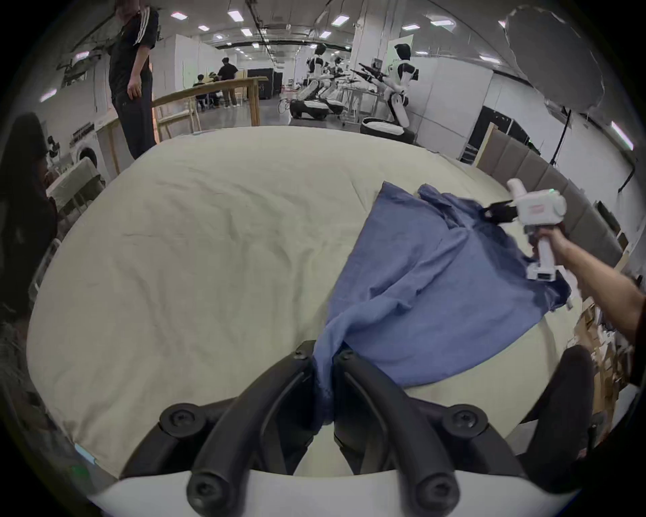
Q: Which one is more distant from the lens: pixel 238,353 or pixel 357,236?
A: Pixel 357,236
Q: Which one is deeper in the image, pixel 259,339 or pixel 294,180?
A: Pixel 294,180
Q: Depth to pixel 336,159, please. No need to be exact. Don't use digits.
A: Fifty-two centimetres
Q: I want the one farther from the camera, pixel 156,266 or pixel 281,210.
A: Pixel 281,210
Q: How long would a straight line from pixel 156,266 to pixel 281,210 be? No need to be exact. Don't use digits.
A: Twenty-three centimetres
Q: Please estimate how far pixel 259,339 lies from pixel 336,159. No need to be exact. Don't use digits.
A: Fifty-two centimetres
